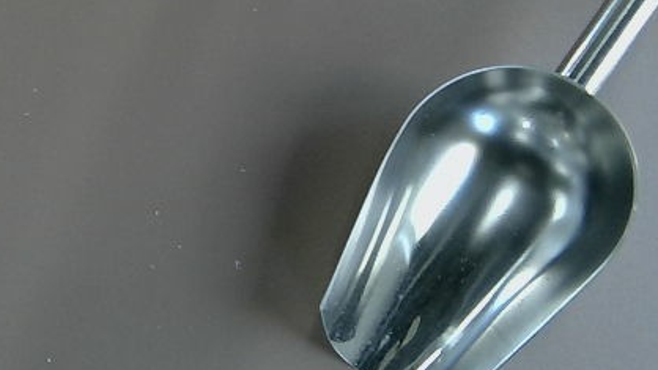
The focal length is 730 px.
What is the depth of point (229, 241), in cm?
32.7
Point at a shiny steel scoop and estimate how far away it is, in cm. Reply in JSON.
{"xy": [485, 229], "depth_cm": 30.4}
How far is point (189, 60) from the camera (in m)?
0.342
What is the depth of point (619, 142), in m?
0.283
